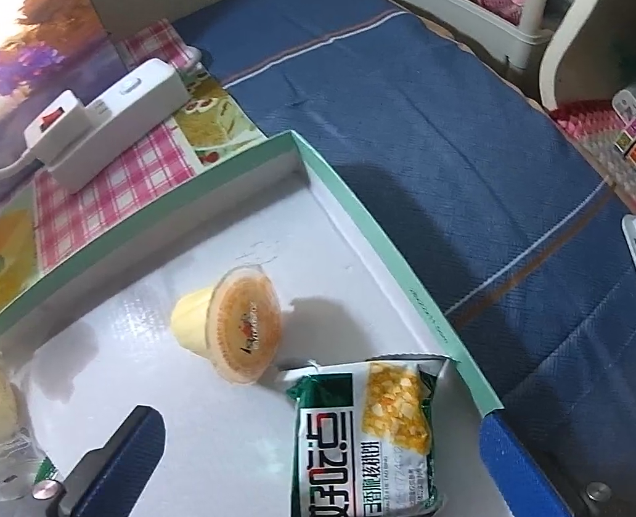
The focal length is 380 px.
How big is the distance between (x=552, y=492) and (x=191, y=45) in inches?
15.22

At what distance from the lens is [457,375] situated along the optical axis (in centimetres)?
14.5

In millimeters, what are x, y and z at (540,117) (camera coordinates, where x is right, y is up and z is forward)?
(156, 104, 223)

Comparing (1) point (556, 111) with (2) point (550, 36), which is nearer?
(1) point (556, 111)

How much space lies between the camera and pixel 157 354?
172 mm

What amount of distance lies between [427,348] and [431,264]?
0.04 metres

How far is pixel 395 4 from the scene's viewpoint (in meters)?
0.30

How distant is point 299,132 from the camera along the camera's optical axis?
0.748 ft

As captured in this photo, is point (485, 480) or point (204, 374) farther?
point (204, 374)

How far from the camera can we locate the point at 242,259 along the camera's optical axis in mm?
191

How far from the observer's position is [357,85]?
0.24m

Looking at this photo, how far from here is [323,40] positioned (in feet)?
0.91

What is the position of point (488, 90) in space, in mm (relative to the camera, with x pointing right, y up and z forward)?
(122, 124, 236)

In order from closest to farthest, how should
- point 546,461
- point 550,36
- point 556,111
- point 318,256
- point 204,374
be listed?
point 546,461, point 204,374, point 318,256, point 556,111, point 550,36

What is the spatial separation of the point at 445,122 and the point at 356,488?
0.21 meters

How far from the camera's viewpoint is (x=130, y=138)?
242 millimetres

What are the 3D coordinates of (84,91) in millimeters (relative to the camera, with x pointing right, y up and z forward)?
(-188, 142, 245)

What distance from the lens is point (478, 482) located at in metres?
0.13

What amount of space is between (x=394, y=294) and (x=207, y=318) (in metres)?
0.09

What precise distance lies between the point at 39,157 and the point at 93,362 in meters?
0.15

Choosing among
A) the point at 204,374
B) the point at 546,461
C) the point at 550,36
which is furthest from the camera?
the point at 550,36

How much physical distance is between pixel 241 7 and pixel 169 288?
1.022 ft

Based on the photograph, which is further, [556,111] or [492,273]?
[556,111]
